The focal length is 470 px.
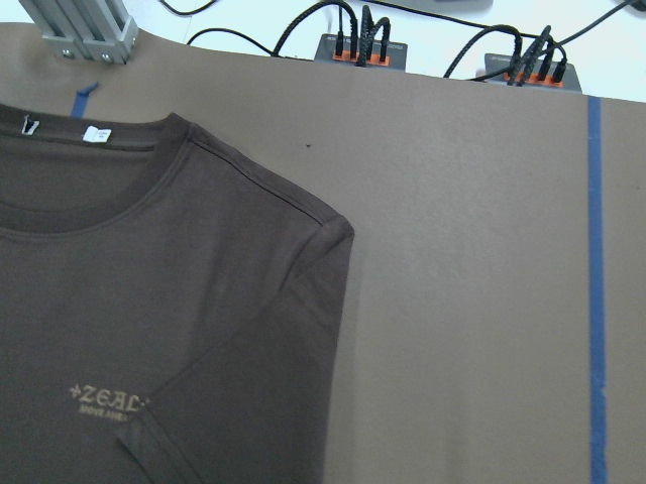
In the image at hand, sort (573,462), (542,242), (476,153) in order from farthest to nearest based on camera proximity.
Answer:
(476,153) > (542,242) > (573,462)

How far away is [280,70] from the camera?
1.271 feet

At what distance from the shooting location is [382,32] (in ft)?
1.546

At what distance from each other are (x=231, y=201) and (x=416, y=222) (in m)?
0.137

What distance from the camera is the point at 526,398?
300 mm

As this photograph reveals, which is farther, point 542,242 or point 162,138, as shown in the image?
point 162,138

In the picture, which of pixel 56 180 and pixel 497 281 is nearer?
pixel 497 281

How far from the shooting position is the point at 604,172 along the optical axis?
0.353 metres

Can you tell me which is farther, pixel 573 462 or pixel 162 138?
pixel 162 138

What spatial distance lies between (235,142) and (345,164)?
0.289 feet

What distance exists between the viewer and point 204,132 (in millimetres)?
364

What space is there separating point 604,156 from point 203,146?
308 mm

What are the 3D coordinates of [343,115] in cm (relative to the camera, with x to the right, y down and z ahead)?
(1.5, -10.0, 37.2)

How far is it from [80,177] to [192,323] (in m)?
0.147

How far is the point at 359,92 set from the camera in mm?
379

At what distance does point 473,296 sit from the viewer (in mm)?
323

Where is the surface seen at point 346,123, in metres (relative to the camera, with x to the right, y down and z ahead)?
(0.018, -0.093, 0.370)

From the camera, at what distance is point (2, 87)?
384mm

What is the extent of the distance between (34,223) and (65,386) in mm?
123

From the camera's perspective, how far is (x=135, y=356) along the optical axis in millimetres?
311

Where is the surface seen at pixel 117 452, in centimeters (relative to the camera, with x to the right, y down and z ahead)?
(-12.9, 13.2, 29.1)

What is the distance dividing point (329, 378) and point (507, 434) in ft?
0.382

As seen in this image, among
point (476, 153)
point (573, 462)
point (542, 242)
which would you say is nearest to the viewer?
point (573, 462)
